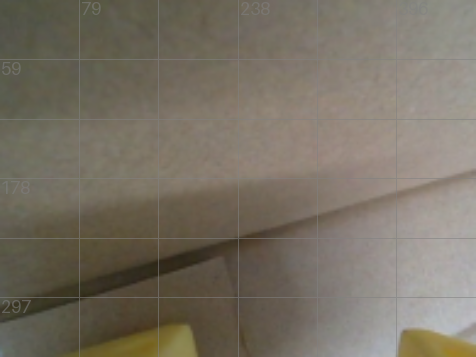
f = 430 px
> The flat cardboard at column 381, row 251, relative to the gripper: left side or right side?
right
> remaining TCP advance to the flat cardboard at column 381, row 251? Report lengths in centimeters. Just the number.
3.6
